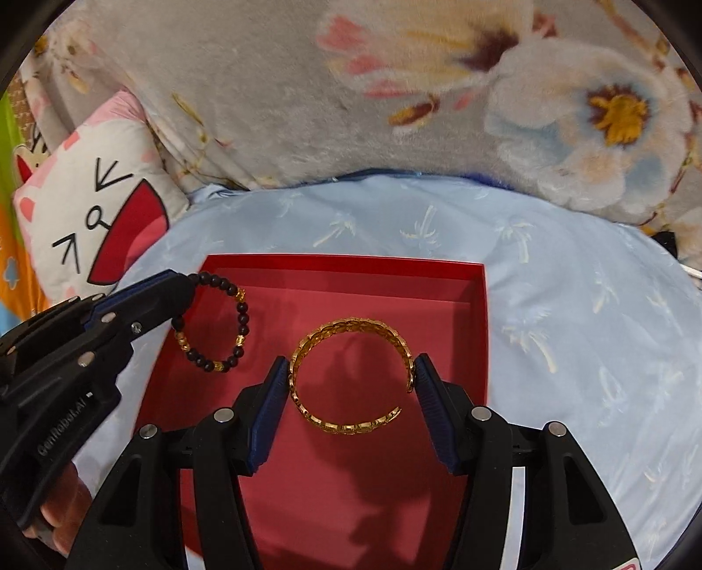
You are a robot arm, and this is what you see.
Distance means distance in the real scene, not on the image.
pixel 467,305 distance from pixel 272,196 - 28 cm
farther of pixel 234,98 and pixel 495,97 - Pixel 234,98
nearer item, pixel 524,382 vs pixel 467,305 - Pixel 524,382
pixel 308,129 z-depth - 26 cm
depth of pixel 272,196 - 34 cm
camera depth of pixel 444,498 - 13 cm
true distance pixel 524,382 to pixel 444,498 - 10 cm
